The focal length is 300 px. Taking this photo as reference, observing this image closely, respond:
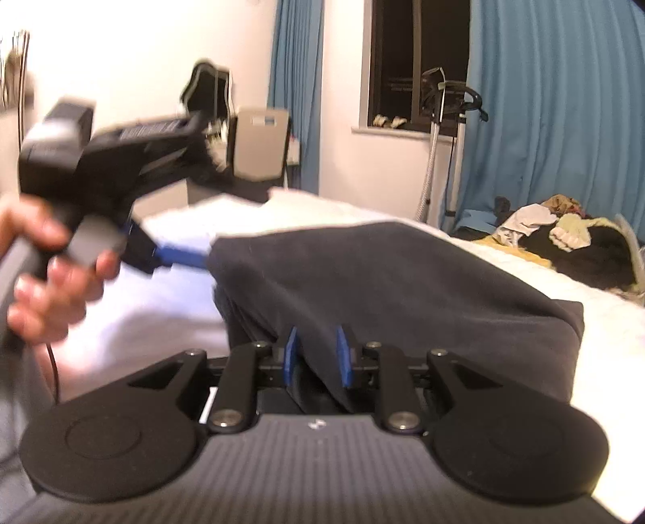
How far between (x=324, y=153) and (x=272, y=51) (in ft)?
2.967

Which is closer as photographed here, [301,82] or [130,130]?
[130,130]

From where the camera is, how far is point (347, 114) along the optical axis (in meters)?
1.779

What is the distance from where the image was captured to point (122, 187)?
0.154 metres

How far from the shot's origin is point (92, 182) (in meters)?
0.143

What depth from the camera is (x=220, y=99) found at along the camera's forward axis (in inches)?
66.06

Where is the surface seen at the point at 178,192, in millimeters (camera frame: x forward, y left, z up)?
(1350, 692, 339)

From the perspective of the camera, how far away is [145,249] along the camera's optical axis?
0.722ft

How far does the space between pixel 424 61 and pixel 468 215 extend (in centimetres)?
98.3

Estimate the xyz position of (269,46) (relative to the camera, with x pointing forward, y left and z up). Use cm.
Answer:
(180.6, 36.3, 159.5)

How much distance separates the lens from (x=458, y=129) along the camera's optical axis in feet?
3.456

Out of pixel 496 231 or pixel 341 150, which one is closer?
pixel 496 231

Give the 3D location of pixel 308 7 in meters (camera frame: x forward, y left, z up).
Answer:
(1.531, 0.065, 1.762)

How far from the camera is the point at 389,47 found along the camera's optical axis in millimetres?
1526

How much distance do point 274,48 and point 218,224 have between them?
1.894 metres

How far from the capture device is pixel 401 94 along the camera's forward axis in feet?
5.302

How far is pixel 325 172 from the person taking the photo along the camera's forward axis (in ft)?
6.688

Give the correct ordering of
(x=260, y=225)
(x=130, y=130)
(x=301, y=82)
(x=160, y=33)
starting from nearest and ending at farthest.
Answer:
(x=130, y=130)
(x=260, y=225)
(x=160, y=33)
(x=301, y=82)

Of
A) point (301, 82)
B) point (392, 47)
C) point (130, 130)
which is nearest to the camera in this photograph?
point (130, 130)

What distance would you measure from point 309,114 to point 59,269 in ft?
6.507

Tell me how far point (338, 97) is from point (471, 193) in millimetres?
1062

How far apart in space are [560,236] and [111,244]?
1199mm

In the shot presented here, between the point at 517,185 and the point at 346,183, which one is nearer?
the point at 517,185
